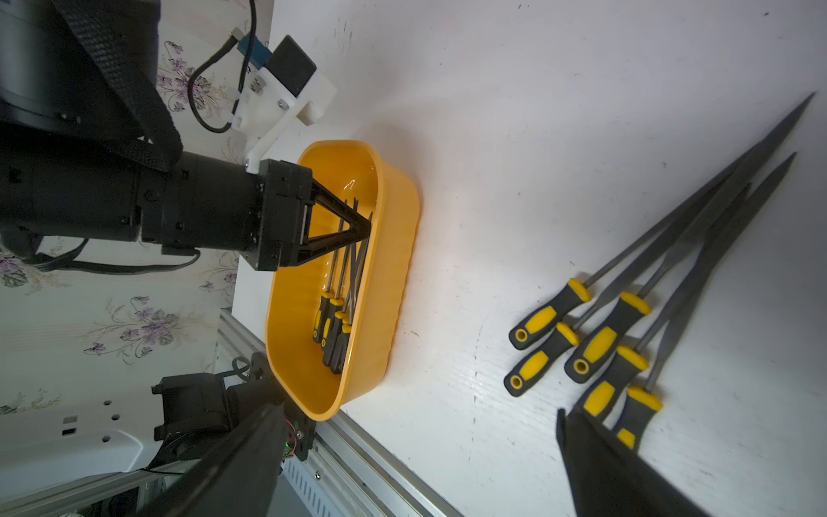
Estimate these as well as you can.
Sideways, where's the black-and-yellow handle at (541,322) compared to the fingertips? Measure in centimetres. Format: JSON Count right as positive. -> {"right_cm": 8.5}
What forward advance puts the fingertips level with the black-and-yellow handle at (541,322)? Measure in centimetres. Format: JSON -> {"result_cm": 9.7}
